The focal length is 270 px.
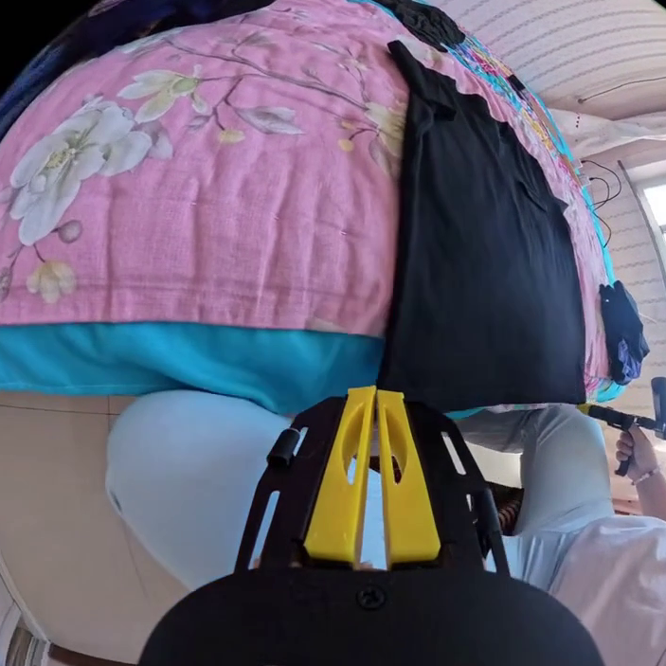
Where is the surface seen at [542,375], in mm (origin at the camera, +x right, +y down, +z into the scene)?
(276, 45, 279)

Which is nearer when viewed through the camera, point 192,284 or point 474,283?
point 192,284

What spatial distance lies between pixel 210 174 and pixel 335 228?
8.9cm

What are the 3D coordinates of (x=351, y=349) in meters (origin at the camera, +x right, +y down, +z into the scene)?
(0.014, 0.011, 0.194)

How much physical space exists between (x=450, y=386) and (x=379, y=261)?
0.404ft

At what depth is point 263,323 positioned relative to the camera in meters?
0.164

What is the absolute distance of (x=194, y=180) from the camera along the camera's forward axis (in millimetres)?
141

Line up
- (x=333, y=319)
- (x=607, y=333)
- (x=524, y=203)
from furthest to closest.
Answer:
(x=607, y=333) > (x=524, y=203) > (x=333, y=319)

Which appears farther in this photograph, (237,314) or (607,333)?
(607,333)

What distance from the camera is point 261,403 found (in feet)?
0.629

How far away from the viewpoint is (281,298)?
0.165 m

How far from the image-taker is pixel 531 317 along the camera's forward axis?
0.903ft

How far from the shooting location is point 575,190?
26.39 inches

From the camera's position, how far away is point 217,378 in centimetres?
17.1

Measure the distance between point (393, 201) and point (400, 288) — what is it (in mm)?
76

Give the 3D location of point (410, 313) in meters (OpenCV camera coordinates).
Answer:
(0.059, -0.016, 0.200)

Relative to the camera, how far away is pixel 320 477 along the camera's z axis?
72mm

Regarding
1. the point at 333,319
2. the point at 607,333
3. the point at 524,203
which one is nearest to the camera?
the point at 333,319

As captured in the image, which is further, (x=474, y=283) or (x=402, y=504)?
(x=474, y=283)

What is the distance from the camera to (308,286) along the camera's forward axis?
0.170 metres

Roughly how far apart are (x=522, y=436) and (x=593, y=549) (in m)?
0.344

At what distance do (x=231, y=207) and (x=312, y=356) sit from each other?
10.9 centimetres

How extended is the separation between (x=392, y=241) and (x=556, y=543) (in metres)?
0.356
